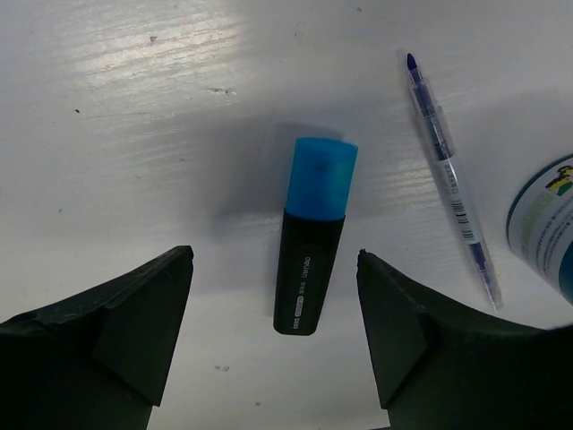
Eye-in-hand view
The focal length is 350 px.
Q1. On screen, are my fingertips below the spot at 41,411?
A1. No.

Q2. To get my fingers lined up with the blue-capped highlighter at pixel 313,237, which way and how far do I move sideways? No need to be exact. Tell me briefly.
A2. Probably 2 centimeters right.

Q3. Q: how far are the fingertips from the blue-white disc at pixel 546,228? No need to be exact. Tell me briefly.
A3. That's about 12 centimeters.

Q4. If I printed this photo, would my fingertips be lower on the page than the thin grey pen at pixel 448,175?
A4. Yes.

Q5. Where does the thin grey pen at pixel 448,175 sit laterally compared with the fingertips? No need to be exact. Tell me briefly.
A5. Around 8 centimeters right.

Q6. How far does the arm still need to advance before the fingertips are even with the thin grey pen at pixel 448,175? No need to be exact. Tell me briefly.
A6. Around 3 centimeters forward.

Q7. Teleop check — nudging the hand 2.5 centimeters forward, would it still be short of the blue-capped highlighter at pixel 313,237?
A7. No.

